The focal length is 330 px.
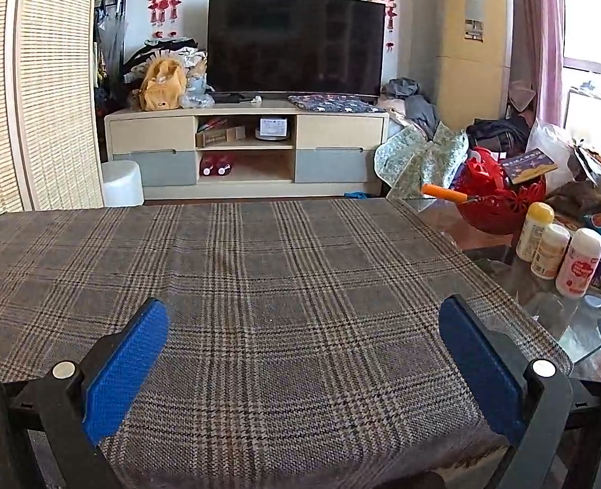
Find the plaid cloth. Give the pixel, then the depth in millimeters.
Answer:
(252, 290), 428 millimeters

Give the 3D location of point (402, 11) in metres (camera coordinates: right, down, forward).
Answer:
(0.695, -1.546, 1.764)

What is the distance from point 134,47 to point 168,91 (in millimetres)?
669

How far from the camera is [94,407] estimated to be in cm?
6.4

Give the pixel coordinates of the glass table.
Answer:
(575, 333)

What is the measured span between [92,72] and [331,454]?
133.0 cm

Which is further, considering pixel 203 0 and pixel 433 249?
pixel 203 0

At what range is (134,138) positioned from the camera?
1454mm

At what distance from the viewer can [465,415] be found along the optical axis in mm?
259

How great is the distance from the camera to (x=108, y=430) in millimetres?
68

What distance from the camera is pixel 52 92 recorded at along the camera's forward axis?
2.366ft

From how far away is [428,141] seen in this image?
5.819ft

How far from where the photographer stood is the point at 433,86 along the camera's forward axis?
1.949m

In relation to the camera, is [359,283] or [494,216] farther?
[494,216]

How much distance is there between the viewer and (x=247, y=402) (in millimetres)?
280

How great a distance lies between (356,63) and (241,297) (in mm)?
1838

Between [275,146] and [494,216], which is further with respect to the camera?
[275,146]

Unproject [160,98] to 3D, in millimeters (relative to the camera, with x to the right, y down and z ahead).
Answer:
(-689, -691, 1409)

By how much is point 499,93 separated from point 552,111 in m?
0.351
